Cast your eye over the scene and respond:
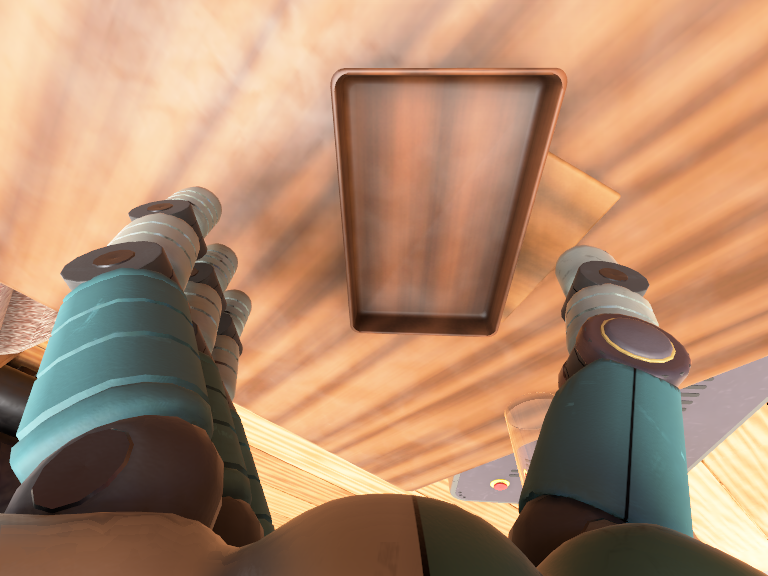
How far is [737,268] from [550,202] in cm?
17.0

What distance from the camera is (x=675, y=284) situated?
0.824 ft

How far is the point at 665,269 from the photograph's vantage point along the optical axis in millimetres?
244

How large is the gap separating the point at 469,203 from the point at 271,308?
0.643 ft

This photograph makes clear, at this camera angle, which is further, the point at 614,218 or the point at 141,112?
the point at 614,218

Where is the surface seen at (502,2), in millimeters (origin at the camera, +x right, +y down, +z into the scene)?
(62, -150, 161)

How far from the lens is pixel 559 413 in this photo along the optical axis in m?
0.10

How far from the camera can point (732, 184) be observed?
0.676 feet

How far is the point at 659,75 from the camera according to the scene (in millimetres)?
175

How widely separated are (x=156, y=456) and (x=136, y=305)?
48 mm

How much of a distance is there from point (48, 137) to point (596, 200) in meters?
0.38

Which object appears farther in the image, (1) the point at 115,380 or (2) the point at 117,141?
(2) the point at 117,141

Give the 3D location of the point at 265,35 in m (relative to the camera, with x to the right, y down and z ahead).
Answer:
(-0.067, -0.142, 0.173)

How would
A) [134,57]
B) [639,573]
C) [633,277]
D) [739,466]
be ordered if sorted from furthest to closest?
[739,466]
[134,57]
[633,277]
[639,573]

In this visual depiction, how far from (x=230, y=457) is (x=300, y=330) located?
0.21 meters

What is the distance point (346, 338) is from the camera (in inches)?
11.95

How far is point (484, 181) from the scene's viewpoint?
20.4 centimetres

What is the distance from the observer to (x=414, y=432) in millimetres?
391

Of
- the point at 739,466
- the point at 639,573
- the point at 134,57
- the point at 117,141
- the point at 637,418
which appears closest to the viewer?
the point at 639,573

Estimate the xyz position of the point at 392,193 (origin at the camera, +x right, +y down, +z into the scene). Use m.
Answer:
(0.006, -0.065, 0.211)

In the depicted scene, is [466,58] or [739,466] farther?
[739,466]

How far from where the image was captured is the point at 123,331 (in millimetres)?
72

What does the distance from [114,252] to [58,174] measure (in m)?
0.20
